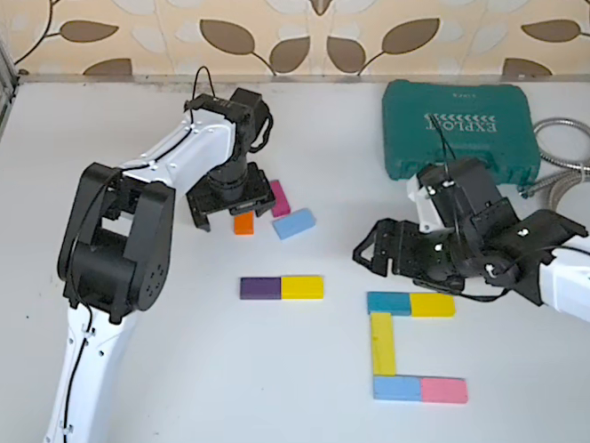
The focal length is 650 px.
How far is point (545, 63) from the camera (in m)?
1.248
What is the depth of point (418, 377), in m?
0.861
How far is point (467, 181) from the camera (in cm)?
66.0
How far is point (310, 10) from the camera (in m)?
1.153
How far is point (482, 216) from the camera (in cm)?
65.5
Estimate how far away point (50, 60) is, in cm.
124.9
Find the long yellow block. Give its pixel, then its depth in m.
(384, 324), 0.919 m
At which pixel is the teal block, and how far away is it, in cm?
(376, 303), 94.2 cm
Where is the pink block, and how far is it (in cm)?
(435, 390), 85.2 cm
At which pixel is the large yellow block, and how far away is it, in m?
(305, 286), 0.950 m
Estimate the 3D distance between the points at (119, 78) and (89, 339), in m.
0.714
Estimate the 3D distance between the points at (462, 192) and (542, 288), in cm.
11.8
